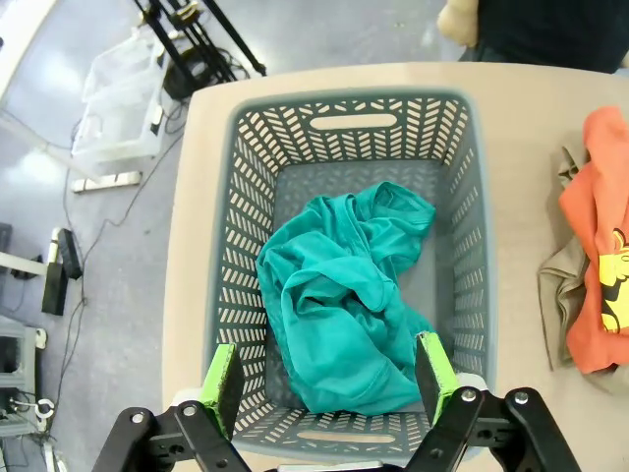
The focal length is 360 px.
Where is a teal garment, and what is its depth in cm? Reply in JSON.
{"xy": [344, 324], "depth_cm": 28.3}
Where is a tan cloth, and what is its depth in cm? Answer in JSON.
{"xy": [560, 275], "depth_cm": 31.9}
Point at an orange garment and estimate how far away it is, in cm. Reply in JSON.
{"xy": [595, 202], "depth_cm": 27.8}
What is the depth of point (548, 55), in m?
0.46
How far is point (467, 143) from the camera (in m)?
0.29
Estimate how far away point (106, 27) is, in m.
2.06
